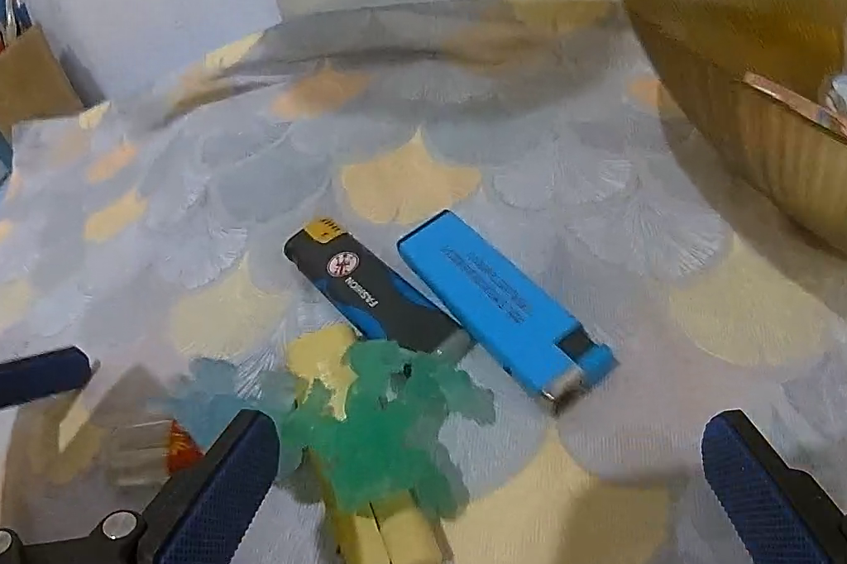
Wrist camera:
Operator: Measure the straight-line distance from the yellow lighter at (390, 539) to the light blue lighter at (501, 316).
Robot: Around 7.0 centimetres
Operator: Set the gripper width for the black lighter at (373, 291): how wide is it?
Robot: Around 2.3 centimetres
